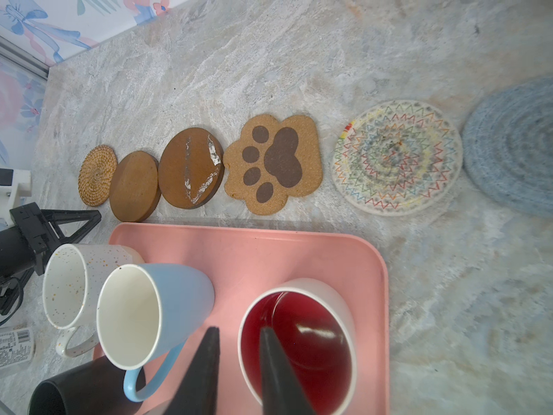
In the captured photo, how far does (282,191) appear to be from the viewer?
277 millimetres

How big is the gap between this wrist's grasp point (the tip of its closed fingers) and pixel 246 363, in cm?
10.7

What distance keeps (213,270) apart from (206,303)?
41mm

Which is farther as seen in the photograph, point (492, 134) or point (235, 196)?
point (235, 196)

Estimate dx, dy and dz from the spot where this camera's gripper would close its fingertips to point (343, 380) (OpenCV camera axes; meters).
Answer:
(0.060, 0.066, 0.082)

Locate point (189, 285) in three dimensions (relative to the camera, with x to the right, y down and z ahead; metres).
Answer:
(-0.092, 0.075, 0.230)

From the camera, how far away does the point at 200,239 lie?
299 millimetres

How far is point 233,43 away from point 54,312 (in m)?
0.413

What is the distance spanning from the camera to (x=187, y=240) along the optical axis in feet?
1.001

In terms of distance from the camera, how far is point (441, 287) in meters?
0.224

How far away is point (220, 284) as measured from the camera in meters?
0.281

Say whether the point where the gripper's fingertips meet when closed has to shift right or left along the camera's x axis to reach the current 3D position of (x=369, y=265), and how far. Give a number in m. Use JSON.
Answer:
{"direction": "right", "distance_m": 0.100}

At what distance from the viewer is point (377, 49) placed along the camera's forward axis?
0.899 ft

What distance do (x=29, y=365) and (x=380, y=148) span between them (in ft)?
2.213

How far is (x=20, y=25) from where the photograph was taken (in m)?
0.428

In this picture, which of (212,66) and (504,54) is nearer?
(504,54)

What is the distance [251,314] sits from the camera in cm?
18.8

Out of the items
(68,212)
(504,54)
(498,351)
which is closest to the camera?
(498,351)

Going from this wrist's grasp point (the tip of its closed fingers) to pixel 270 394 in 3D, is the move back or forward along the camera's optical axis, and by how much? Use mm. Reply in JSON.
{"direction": "back", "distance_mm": 27}

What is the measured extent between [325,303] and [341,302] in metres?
0.055

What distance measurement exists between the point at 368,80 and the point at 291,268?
209 mm

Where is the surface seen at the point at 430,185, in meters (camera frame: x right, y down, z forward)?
(0.136, -0.018, 0.233)

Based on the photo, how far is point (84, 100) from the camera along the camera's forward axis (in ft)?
1.457

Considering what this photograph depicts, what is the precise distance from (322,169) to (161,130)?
0.269 metres

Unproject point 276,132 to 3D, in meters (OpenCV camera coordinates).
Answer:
(-0.003, -0.087, 0.292)

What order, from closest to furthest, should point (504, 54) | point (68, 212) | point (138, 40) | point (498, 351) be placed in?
1. point (498, 351)
2. point (504, 54)
3. point (68, 212)
4. point (138, 40)
